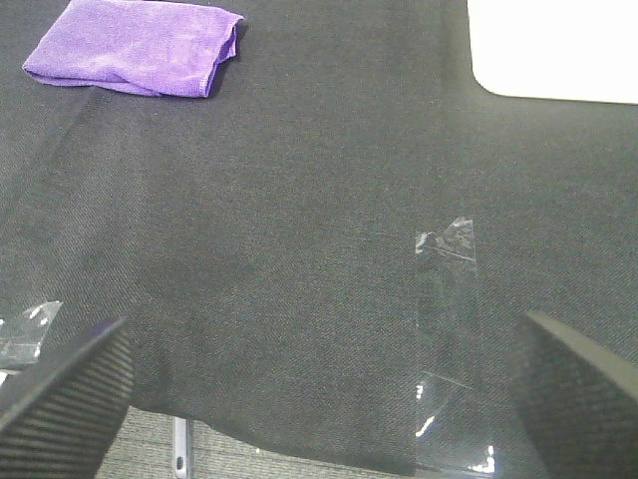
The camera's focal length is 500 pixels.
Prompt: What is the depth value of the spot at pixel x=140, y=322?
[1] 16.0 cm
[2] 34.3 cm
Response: 2

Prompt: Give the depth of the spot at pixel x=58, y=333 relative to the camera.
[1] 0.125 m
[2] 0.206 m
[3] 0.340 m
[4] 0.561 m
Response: 3

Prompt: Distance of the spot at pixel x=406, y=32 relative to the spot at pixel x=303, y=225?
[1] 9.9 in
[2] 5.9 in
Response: 1

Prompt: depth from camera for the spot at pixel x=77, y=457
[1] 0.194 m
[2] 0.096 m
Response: 2

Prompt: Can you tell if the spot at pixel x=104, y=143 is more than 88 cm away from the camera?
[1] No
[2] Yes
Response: 1

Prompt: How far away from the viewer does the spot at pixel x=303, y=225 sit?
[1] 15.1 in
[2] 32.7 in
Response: 1

